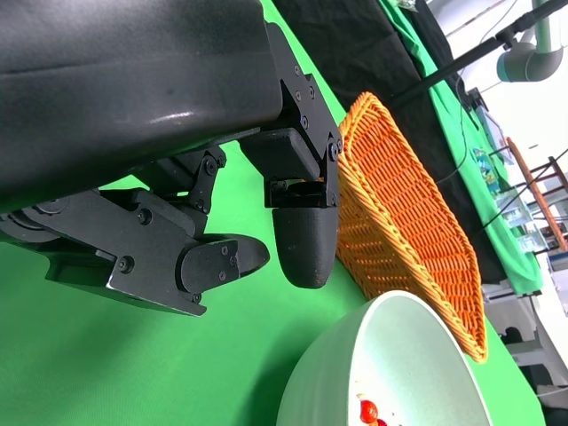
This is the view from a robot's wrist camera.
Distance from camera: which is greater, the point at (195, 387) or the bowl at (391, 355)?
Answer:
The bowl at (391, 355).
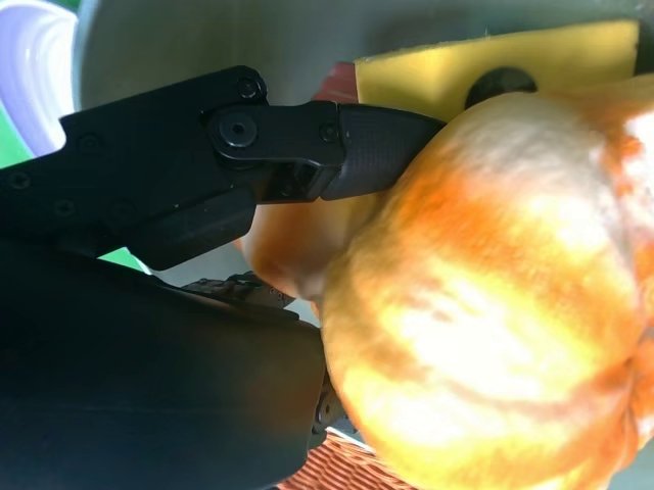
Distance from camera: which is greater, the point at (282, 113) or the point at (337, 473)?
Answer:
The point at (337, 473).
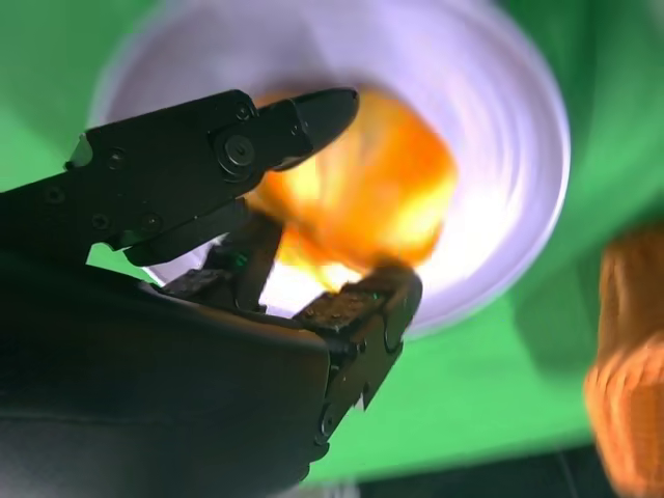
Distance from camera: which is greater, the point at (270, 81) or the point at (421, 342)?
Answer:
The point at (421, 342).
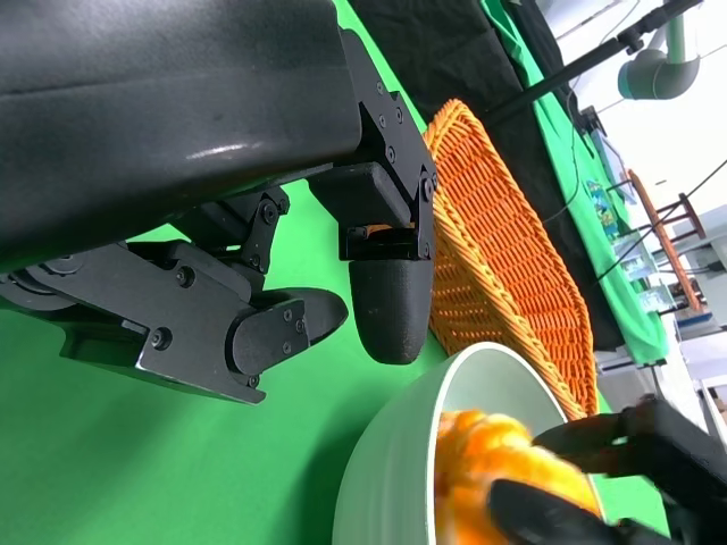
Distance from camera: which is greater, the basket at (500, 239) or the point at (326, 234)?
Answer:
The basket at (500, 239).
